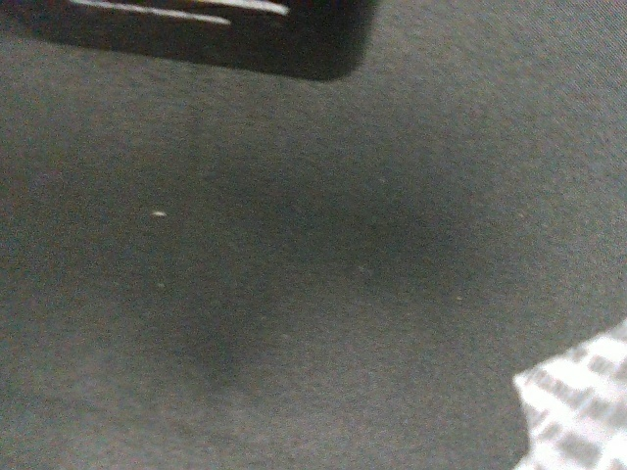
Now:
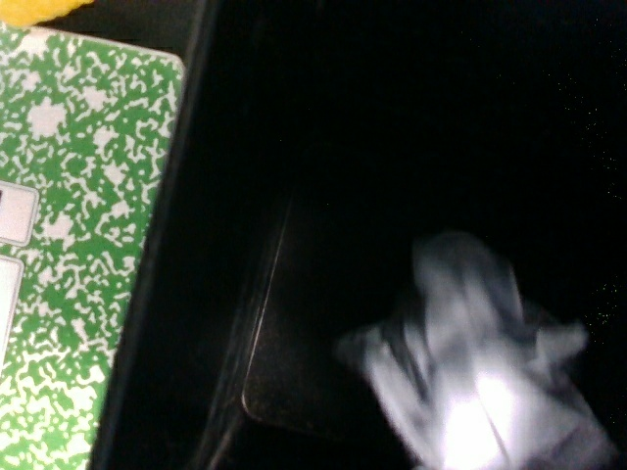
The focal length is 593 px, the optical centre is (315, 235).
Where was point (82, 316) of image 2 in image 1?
out of view
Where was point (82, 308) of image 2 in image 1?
out of view
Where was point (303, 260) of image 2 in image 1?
out of view
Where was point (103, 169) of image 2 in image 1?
out of view
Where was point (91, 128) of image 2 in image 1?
out of view
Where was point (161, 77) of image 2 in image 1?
out of view
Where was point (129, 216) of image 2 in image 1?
out of view
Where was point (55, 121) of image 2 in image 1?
out of view
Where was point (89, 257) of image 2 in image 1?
out of view
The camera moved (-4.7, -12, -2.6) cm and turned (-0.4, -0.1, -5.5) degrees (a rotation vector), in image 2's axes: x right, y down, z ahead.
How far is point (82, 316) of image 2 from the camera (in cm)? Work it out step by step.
In image 1: out of view, so can't triangulate
Depth ≈ 18.3 cm
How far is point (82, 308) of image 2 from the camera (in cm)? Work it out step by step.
In image 1: out of view, so can't triangulate
Depth ≈ 18.3 cm
